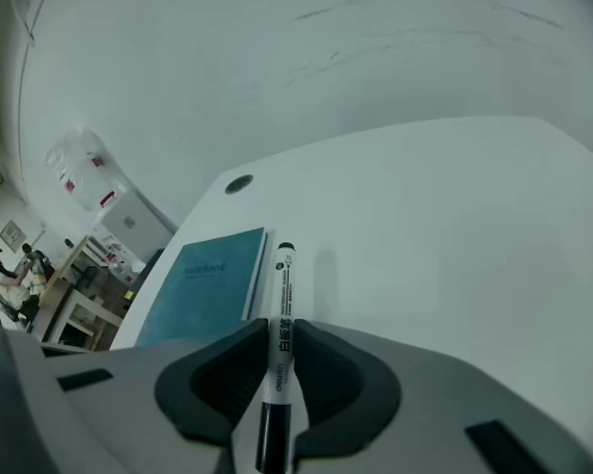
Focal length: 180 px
Tell me how far it is between pixel [288, 63] and pixel [168, 173]. Report lengths in inches. -> 27.8 in.
camera to pixel [288, 63] distance pls
Report lengths in inches. -> 15.5 in.
Which one's nearer, pixel [245, 229] or pixel [184, 293]? -> Pixel [184, 293].
Estimate how far from the lens pixel [168, 173] is. Report lengths in inches. -> 28.2 in.
Would you say pixel [387, 96] is behind pixel [203, 148], depth-wise, from the camera's view? Yes or no? -> No.
What depth would a depth sensor at the camera report for pixel [286, 127] in inches? -> 21.1 in.
